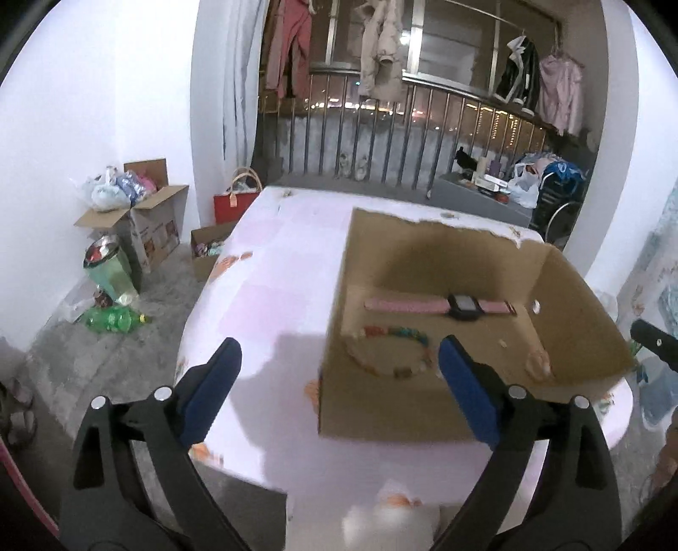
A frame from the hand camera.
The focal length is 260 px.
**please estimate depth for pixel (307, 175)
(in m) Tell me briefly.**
Pixel (307, 175) sits about 2.302 meters away.

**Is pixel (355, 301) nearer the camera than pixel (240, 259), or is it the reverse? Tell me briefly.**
Pixel (355, 301) sits closer.

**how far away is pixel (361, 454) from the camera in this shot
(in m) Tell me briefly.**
Looks like 0.178 meters.

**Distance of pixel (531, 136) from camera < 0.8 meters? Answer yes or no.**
No.

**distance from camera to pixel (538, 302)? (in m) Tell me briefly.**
Somewhere near 0.302 meters.

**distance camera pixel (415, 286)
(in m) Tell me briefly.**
I'd estimate 0.342 meters.

